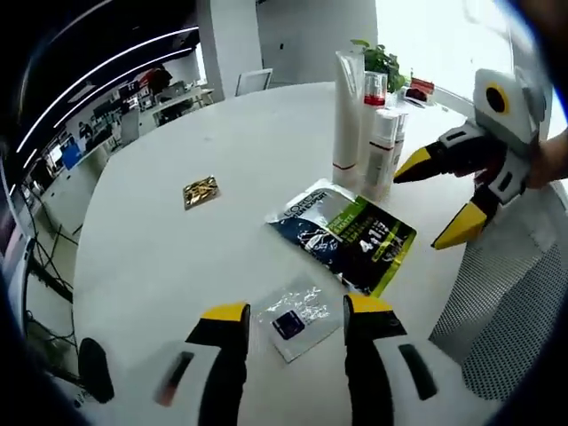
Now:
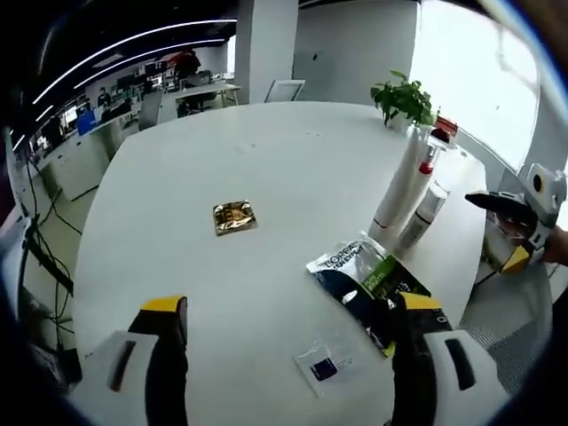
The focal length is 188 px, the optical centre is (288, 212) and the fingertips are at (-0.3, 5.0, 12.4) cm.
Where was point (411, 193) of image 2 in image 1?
[363, 126]
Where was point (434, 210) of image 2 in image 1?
[389, 133]
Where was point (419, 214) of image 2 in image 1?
[373, 142]
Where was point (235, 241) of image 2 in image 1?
[202, 212]
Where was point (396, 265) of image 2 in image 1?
[367, 206]
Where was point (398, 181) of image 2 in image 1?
[340, 114]
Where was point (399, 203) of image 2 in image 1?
[353, 140]
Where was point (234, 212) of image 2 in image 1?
[200, 187]
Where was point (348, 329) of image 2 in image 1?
[315, 278]
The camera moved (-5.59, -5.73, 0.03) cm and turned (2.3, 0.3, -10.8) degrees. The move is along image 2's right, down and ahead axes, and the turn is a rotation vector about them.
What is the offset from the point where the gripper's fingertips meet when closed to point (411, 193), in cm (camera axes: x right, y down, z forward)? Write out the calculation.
In image 1: (363, 126)
Lens distortion: too large to triangulate
Depth by eye: about 23.5 cm
Right of the camera: about 18.3 cm
Down from the camera: about -2.9 cm
Offset = (right, down, depth) - fingertips = (18.3, -2.9, 23.5) - (-0.3, 5.0, 12.4) = (18.6, -7.9, 11.1) cm
Would closing now pinch that exact spot? no
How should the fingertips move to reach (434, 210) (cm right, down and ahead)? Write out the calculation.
In image 1: (389, 133)
Lens distortion: too large to triangulate
Depth by eye: about 18.5 cm
Right of the camera: about 18.6 cm
Down from the camera: about -0.2 cm
Offset = (right, down, depth) - fingertips = (18.6, -0.2, 18.5) - (-0.3, 5.0, 12.4) = (18.9, -5.2, 6.1) cm
Would closing now pinch that exact spot? no
